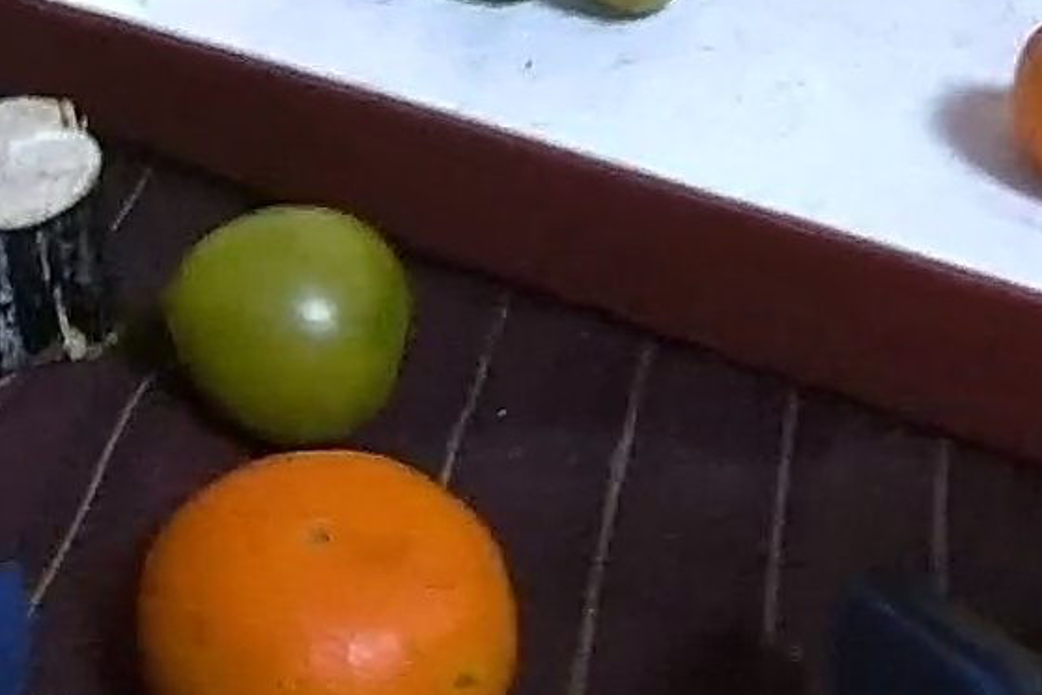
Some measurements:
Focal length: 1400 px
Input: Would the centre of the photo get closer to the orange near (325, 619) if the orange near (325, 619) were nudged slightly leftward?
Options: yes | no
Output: no
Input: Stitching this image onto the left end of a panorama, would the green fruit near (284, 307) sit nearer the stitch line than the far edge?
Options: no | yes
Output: no
